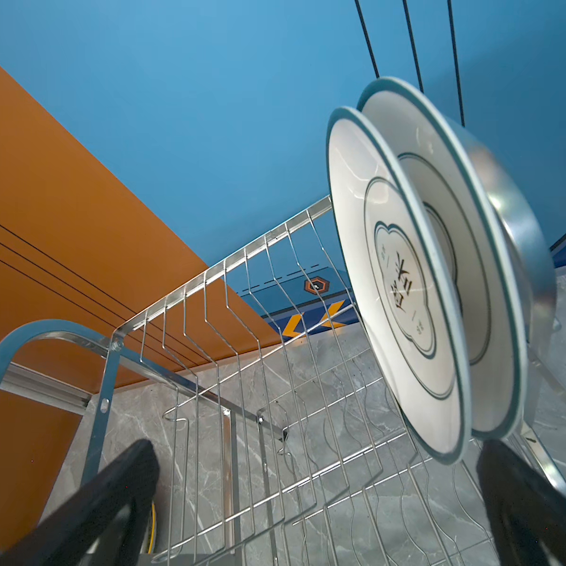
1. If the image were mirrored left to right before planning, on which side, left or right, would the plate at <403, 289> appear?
Left.
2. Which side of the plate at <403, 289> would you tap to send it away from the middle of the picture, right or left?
Left.
